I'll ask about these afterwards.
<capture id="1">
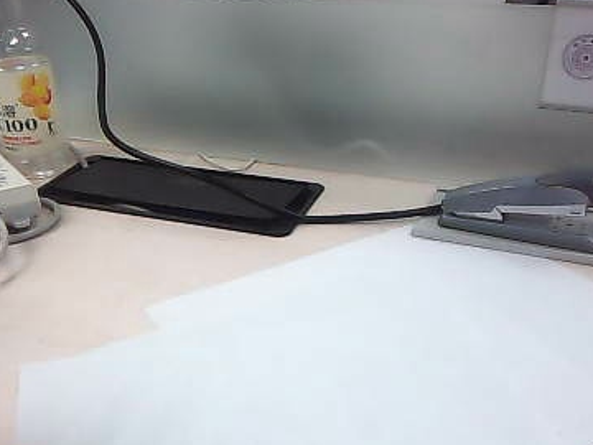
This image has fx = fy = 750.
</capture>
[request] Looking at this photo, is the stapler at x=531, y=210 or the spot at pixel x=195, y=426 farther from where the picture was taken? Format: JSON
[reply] {"estimate": "stapler at x=531, y=210"}
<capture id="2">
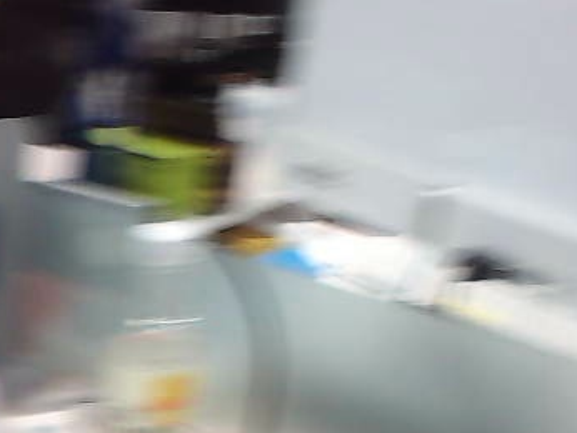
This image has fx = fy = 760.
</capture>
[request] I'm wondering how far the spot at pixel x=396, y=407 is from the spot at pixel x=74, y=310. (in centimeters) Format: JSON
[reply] {"estimate_cm": 30.8}
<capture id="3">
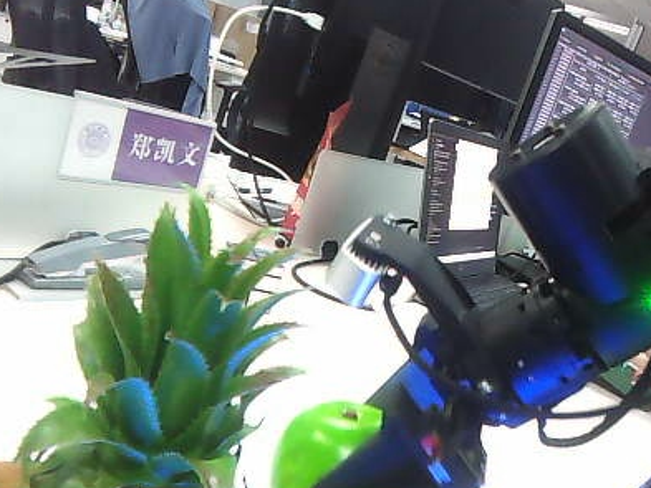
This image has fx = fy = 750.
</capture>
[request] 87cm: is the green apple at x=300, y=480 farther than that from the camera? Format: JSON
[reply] {"estimate": false}
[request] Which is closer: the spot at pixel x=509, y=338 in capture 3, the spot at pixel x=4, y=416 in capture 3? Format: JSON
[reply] {"estimate": "spot at pixel x=509, y=338 in capture 3"}
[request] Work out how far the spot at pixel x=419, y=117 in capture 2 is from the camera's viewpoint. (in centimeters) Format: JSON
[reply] {"estimate_cm": 72.3}
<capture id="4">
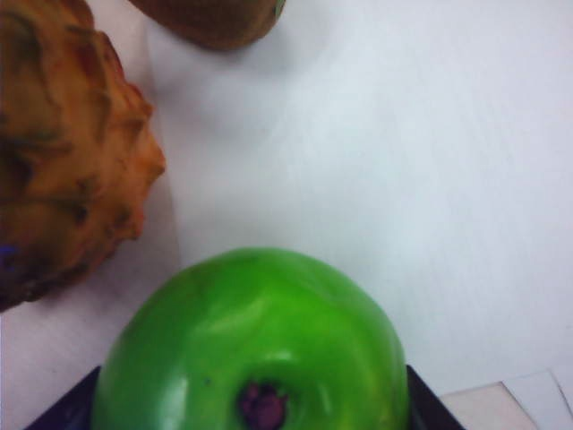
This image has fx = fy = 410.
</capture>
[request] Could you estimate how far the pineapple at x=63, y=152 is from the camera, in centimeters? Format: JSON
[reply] {"estimate_cm": 8.3}
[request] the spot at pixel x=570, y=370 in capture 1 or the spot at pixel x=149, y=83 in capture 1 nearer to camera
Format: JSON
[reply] {"estimate": "spot at pixel x=570, y=370 in capture 1"}
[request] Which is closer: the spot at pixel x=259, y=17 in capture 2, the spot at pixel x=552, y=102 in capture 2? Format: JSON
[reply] {"estimate": "spot at pixel x=552, y=102 in capture 2"}
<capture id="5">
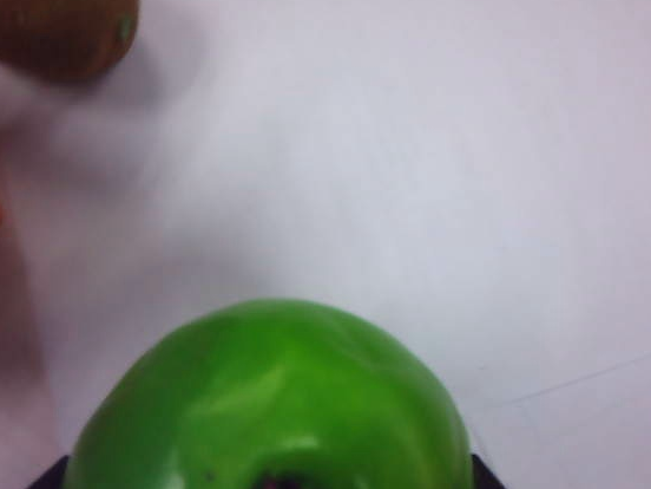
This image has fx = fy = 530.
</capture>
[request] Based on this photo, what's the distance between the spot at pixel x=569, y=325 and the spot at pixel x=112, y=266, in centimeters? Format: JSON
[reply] {"estimate_cm": 16.4}
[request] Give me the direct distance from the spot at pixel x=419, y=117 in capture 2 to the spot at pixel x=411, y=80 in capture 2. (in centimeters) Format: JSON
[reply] {"estimate_cm": 3.6}
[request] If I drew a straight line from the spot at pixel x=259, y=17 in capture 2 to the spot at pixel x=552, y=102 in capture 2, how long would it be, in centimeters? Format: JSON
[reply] {"estimate_cm": 357.3}
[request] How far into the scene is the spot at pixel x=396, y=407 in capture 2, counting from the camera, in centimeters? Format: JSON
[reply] {"estimate_cm": 58.6}
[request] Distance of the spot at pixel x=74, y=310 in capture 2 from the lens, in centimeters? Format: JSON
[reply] {"estimate_cm": 70.4}
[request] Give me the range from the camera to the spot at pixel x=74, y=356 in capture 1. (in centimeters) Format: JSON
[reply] {"estimate_cm": 48.4}
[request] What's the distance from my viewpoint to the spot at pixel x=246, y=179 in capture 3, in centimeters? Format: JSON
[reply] {"estimate_cm": 126.3}
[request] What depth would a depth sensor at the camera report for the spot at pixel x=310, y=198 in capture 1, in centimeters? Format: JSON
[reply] {"estimate_cm": 68.9}
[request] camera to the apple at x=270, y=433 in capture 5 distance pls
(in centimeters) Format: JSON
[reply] {"estimate_cm": 7.7}
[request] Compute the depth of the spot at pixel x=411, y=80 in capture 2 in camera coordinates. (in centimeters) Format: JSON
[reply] {"estimate_cm": 72.5}
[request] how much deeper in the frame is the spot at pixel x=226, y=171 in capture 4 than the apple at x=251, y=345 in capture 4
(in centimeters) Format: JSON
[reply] {"estimate_cm": 8.8}
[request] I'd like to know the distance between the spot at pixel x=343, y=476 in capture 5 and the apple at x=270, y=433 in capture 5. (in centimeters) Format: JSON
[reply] {"estimate_cm": 1.2}
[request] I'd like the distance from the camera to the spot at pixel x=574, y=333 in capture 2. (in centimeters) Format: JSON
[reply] {"estimate_cm": 62.3}
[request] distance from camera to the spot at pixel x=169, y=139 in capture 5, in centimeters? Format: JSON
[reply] {"estimate_cm": 19.7}
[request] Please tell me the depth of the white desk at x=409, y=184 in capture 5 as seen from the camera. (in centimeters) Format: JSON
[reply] {"estimate_cm": 20.3}
